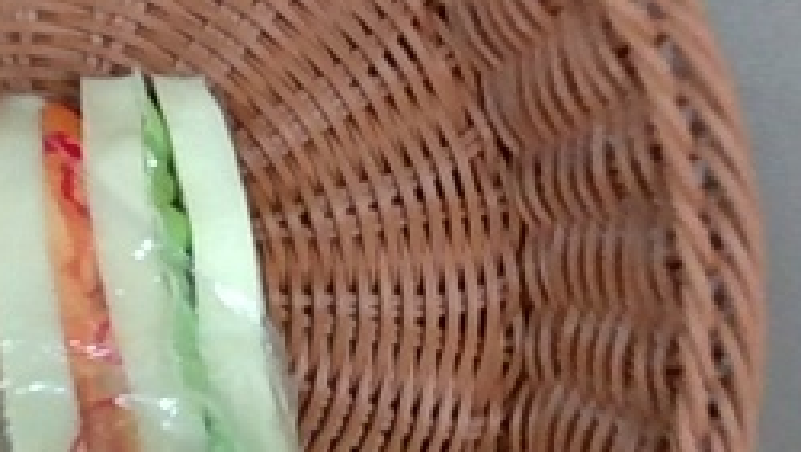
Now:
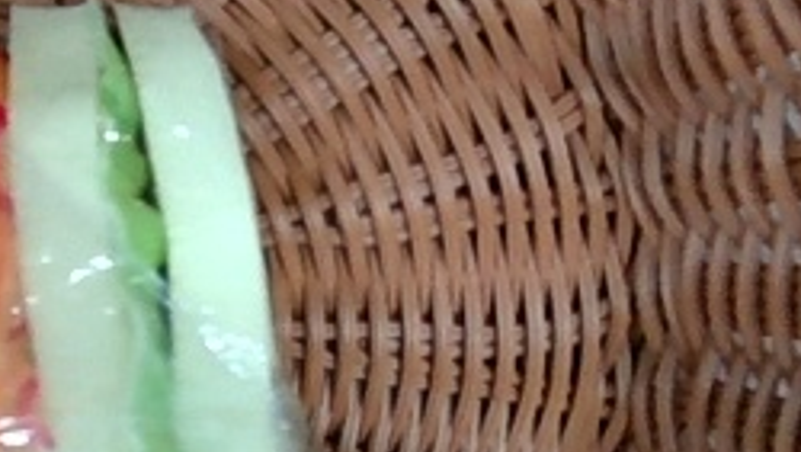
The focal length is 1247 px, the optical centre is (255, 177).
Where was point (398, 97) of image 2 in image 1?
[350, 134]
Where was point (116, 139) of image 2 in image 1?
[156, 165]
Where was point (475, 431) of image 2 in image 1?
[412, 371]
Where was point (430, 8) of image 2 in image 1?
[371, 71]
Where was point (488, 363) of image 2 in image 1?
[419, 322]
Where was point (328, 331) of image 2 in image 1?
[305, 300]
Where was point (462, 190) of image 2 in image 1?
[397, 199]
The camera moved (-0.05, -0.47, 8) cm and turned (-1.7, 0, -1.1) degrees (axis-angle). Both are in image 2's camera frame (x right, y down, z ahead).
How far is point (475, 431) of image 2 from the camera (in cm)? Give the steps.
In image 1: (412, 371)
Lens distortion: small
With the camera's turn undone = (412, 371) rotated by (1.7, 0, 1.1) degrees = (408, 336)
Shift in y = 336 − 431 = -95 px
Pixels from centre = 336 − 177 = 159 px
Depth = (focal length × move down − pixels from centre × move ahead) ÷ shift = (1247 × (-0.47) − 159 × 8) ÷ (-95) = (-586.09 − 1272) ÷ (-95) = -1858.09 ÷ (-95) = 19.6 cm
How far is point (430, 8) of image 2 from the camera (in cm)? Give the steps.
In image 1: (371, 71)
Lens distortion: small
With the camera's turn undone = (371, 71) rotated by (1.7, 0, 1.1) degrees = (374, 36)
Shift in x = 374 − 430 = -56 px
Pixels from centre = 374 − 255 = 119 px
Depth = (focal length × move right − pixels from centre × move ahead) ÷ shift = (1247 × (-0.05) − 119 × 8) ÷ (-56) = (-62.35 − 952) ÷ (-56) = -1014.35 ÷ (-56) = 18.1 cm
